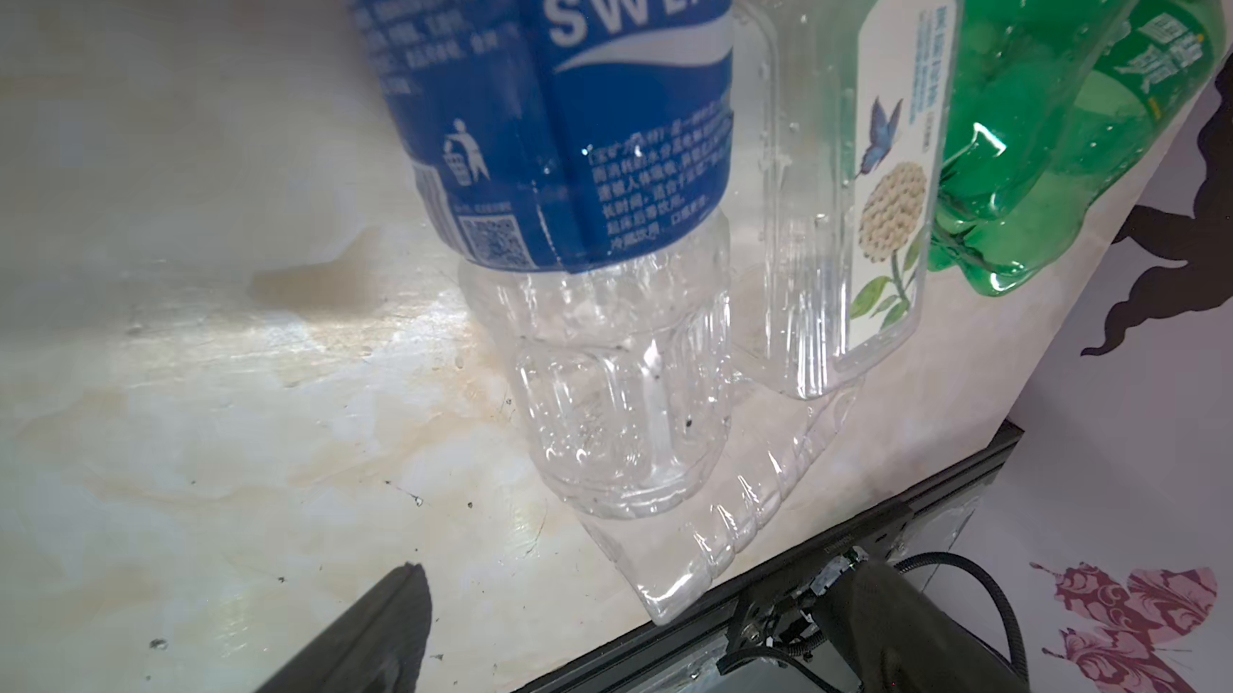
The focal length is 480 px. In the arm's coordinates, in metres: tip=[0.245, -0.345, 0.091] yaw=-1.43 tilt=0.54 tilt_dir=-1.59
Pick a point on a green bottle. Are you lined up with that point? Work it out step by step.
Green bottle: at (1157, 64)
Going straight down, the gripper lands at: (503, 371)
Error right in the picture ≈ 0.226 m
Error up in the picture ≈ 0.080 m
Picture right, in the arm's axes = (cos(yaw), sin(yaw)) = (cos(-1.43), sin(-1.43)) = (0.140, -0.990)
Picture up, in the arm's axes = (-sin(yaw), cos(yaw)) = (0.990, 0.140)
Move = error right × picture right + error up × picture up = 0.226 × (0.140, -0.990) + 0.080 × (0.990, 0.140) = (0.111, -0.213) m
New position = tip + move = (0.245, -0.345) + (0.111, -0.213) = (0.356, -0.558) m
Length of the move = √(0.111² + (-0.213)²) = 0.240 m
Lined up (within 0.02 m)? 0.240 ≥ 0.02, so no
